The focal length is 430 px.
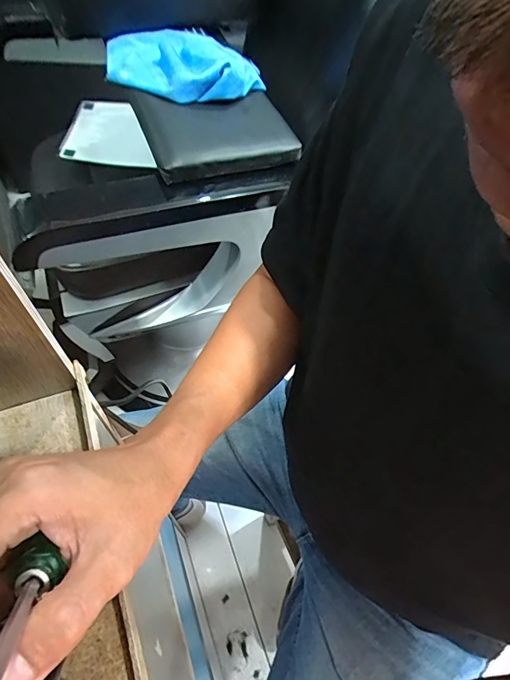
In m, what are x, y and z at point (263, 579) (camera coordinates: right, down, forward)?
(0.021, 0.586, 1.043)

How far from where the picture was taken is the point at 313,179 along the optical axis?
0.349m

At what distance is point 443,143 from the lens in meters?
0.229

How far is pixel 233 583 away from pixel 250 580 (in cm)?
4.2

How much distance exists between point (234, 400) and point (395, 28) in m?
0.271

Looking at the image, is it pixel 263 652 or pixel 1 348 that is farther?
pixel 263 652

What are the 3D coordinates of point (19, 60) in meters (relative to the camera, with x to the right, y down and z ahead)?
(-0.463, -0.549, 0.837)

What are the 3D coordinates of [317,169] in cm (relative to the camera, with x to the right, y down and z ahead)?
(5.0, -13.7, 34.2)

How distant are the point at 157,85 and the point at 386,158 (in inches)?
21.00

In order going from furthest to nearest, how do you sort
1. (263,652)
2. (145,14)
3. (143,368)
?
1. (143,368)
2. (263,652)
3. (145,14)

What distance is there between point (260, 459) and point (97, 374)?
2.465 feet

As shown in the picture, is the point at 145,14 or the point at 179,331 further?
the point at 179,331

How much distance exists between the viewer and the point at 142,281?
0.830 meters

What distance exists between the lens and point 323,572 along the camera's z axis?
0.533 metres

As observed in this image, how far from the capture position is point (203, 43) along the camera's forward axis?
715 mm

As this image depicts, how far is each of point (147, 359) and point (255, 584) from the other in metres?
0.662

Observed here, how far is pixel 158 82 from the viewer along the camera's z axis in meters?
0.658

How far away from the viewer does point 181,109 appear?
649mm

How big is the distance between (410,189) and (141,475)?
0.737 feet

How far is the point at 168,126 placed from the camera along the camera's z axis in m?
0.639

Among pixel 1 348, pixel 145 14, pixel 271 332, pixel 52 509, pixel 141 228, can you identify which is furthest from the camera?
pixel 145 14

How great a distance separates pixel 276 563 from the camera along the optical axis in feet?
3.490

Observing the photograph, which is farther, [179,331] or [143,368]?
[143,368]
